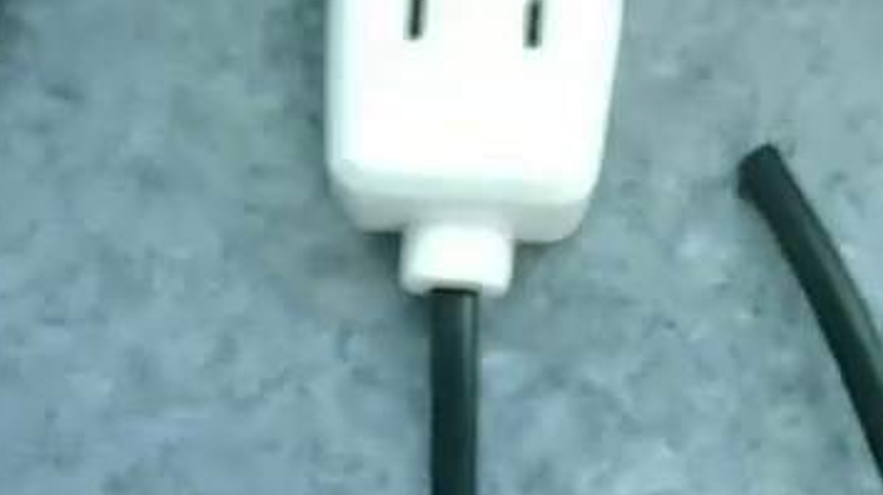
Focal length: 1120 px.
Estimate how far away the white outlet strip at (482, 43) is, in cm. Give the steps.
True size ≈ 3.4 cm
Opposite edges: (326, 31), (617, 54)
Size in pixels = √((617 − 326)² + (54 − 31)²) = 292 px
Depth = focal length × true size / size in pixels = 1120 × 3.4 / 292 = 13.0 cm
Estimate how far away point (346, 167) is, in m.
0.127
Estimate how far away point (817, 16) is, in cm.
14.6
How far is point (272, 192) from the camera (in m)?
0.136
